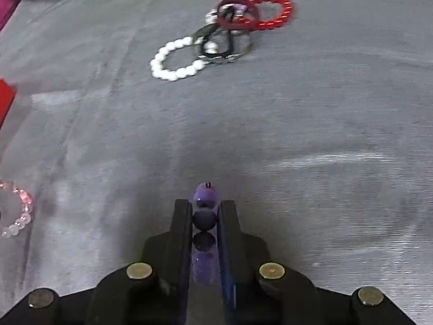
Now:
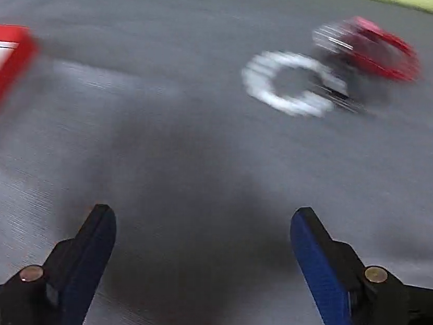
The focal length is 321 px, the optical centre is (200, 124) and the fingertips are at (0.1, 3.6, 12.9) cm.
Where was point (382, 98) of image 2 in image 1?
[254, 45]
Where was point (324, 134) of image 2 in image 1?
[203, 86]
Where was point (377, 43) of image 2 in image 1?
[246, 5]
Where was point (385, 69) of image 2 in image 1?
[252, 23]
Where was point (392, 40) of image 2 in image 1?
out of view
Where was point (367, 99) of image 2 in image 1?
[240, 50]
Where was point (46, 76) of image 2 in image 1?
[22, 108]
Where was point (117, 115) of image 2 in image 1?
[69, 118]
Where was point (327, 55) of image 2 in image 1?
[207, 29]
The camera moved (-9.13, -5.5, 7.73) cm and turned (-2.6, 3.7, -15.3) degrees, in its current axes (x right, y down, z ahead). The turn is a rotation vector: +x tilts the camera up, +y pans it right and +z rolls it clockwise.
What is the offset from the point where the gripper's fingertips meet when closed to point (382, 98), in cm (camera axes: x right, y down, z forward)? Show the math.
In image 1: (254, 45)
Lens distortion: too large to triangulate
Depth ~ 23.2 cm
Right of the camera ~ 14.9 cm
Down from the camera ~ -2.2 cm
From the fingertips = (right, down, depth) - fingertips = (14.9, -2.2, 23.2) - (0.1, 3.6, 12.9) = (14.8, -5.8, 10.3) cm
Between the fingers? no
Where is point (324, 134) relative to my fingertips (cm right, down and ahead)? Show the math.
In image 1: (203, 86)
Lens distortion: small
Without the rotation = (203, 86) rotated by (2.6, -3.7, 15.3) degrees = (194, 71)
Disparity in x = 194 - 324 = -130 px
Pixels from centre = 194 - 200 = -6 px
Depth = (focal length * move right - pixels from centre * move ahead) / disparity = (321 * (-9.13) - (-6) * 7.73) / (-130) = (-2930.73 - (-46.38)) / (-130) = -2884.35 / (-130) = 22.2 cm
Right of the camera ~ 9.0 cm
Down from the camera ~ 0.7 cm
From the fingertips = (right, down, depth) - fingertips = (9.0, 0.7, 22.2) - (0.1, 3.6, 12.9) = (8.9, -2.9, 9.3) cm
Between the fingers? no
